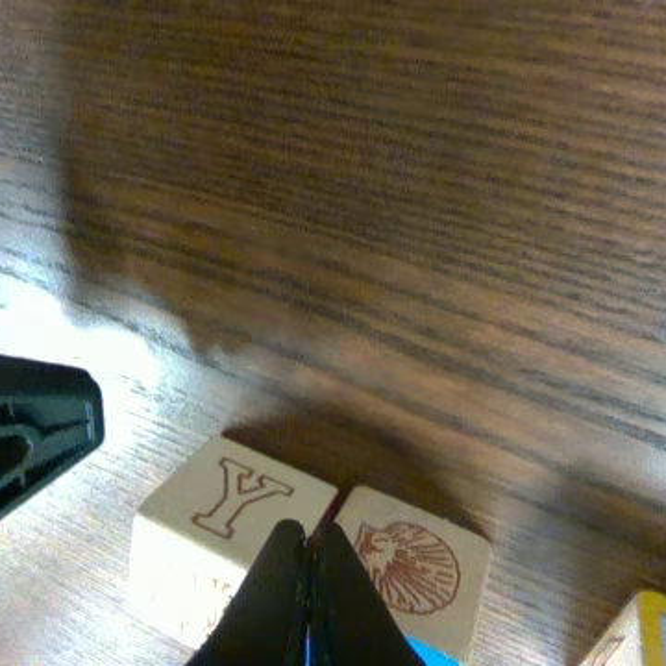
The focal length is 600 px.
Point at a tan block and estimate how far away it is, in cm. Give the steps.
Pixel: (206, 518)
Opposite edges: (137, 607), (279, 463)
Size in the image = sqrt((279 - 137)^2 + (607 - 463)^2) = 202 px
Actual size ≈ 4.0 cm
Distance from the camera = focal length * actual size / size in the image = 600 * 4.0 / 202 = 11.9 cm
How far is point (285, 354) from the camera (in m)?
0.122
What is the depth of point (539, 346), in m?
0.101
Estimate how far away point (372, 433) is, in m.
0.120
